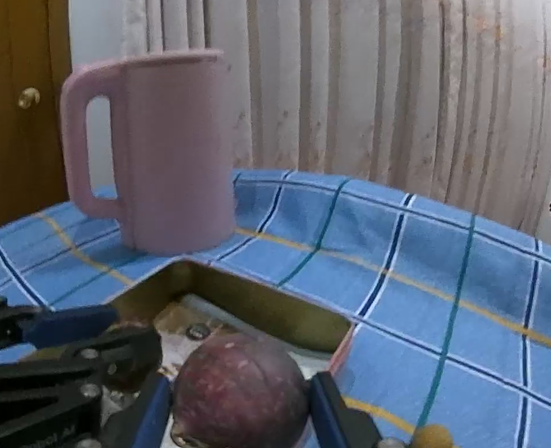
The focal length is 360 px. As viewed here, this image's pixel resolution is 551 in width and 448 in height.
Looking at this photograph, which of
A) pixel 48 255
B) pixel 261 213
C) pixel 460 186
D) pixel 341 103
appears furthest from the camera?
pixel 460 186

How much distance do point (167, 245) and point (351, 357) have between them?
22.5 cm

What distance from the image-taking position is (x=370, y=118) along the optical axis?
1.174m

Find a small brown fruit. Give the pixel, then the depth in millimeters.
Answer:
(433,440), 152 millimeters

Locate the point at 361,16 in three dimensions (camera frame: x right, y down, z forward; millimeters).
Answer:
(306, -719, 1029)

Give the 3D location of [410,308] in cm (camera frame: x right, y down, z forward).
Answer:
(12.1, 7.0, 28.9)

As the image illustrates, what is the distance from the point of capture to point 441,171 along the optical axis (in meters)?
1.401

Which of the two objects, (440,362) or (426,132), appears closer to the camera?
(440,362)

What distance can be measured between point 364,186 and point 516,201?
1.964 meters

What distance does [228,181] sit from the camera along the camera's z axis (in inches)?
15.37

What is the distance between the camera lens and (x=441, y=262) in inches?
12.78

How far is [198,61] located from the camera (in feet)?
1.000

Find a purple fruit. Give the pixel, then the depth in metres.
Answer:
(242, 408), 0.090 metres

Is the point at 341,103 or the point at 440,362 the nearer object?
the point at 440,362

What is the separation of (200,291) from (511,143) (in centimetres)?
201.1

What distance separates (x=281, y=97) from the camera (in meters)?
1.007

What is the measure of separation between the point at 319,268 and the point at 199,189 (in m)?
0.145

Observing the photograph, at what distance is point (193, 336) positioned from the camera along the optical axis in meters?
0.248

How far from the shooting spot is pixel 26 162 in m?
0.814
